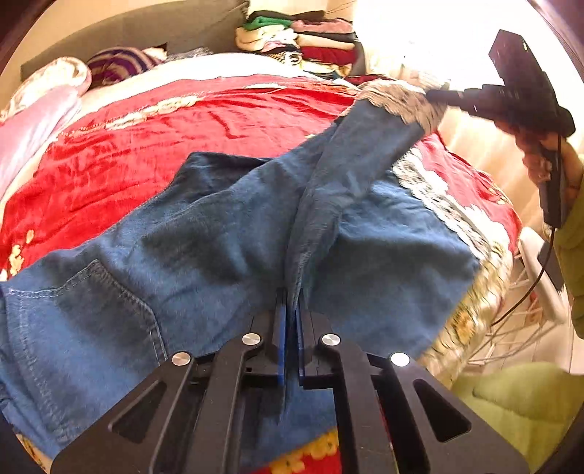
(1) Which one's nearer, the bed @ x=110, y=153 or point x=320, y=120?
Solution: the bed @ x=110, y=153
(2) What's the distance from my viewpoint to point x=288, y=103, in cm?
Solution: 37.8 cm
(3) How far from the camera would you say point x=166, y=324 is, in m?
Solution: 0.106 m
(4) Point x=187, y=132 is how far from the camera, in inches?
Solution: 9.9 in
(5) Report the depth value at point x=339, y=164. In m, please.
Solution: 0.156 m
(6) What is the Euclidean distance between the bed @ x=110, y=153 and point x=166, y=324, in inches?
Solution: 9.6 in
